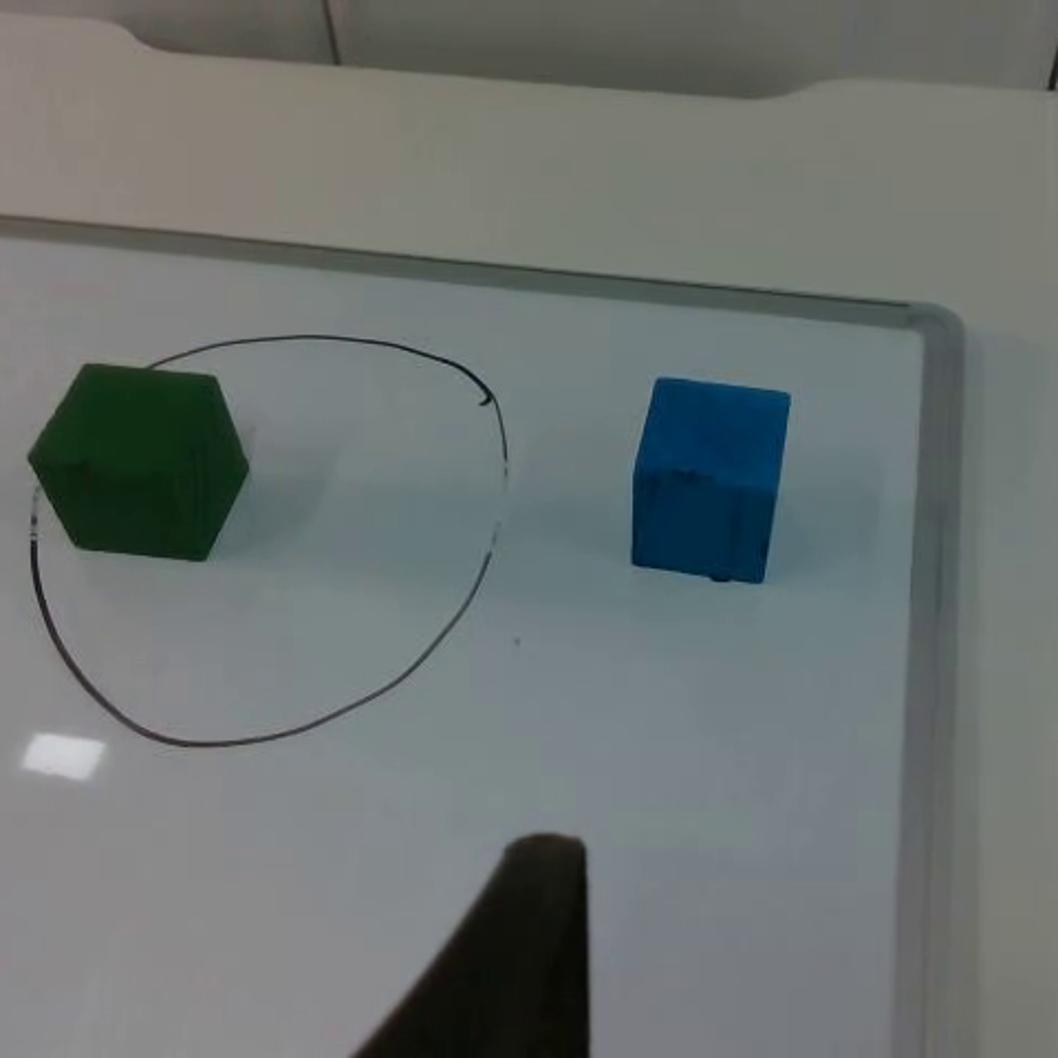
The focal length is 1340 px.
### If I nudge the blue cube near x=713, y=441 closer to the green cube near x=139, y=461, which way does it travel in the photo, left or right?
left

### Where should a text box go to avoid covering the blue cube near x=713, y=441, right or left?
left

